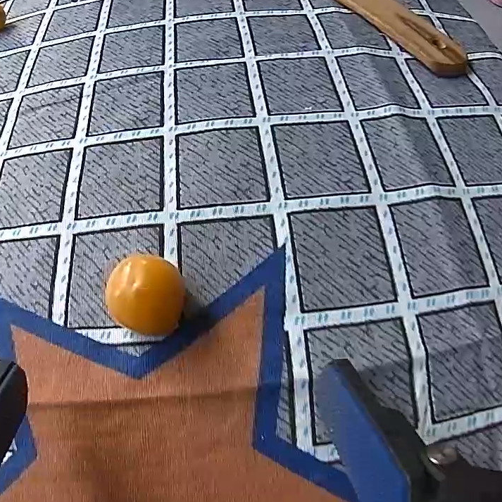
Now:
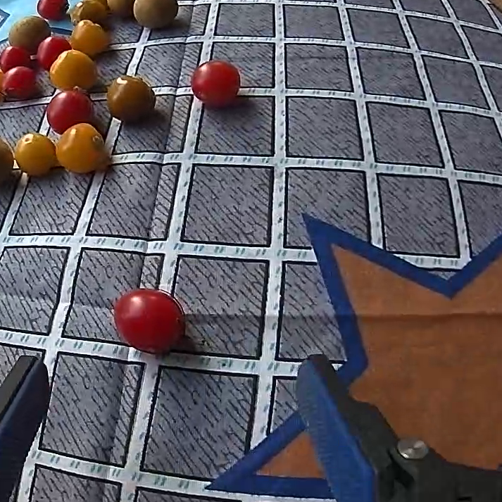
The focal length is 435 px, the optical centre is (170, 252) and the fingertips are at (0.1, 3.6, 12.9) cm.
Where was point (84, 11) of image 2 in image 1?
out of view
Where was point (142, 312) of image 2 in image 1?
out of view
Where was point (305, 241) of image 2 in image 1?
out of view
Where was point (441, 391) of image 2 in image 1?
[122, 489]
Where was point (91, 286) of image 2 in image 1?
out of view
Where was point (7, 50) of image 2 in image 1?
out of view
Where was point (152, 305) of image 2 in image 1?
out of view
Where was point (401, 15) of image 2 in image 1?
[169, 25]
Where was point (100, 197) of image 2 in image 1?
out of view
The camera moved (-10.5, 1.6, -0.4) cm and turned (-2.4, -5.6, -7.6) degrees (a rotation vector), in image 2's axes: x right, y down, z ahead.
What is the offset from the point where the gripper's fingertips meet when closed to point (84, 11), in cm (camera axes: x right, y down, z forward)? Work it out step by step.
In image 1: out of view, so can't triangulate
Depth by eye ≈ 22.9 cm
Right of the camera ≈ -5.2 cm
Down from the camera ≈ -14.5 cm
Offset = (right, down, depth) - fingertips = (-5.2, -14.5, 22.9) - (0.1, 3.6, 12.9) = (-5.3, -18.1, 10.0) cm
Between the fingers? no
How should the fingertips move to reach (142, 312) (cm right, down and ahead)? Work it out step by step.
In image 1: out of view, so can't triangulate
Depth by eye ≈ 13.6 cm
Right of the camera = (x - centre x) * depth / focal length = (142 - 170) * 13.6 / 435 = -0.9 cm
Down from the camera = (y - centre y) * depth / focal length = (312 - 252) * 13.6 / 435 = 1.9 cm
Offset = (right, down, depth) - fingertips = (-0.9, 1.9, 13.6) - (0.1, 3.6, 12.9) = (-1.0, -1.7, 0.7) cm
Between the fingers? maybe
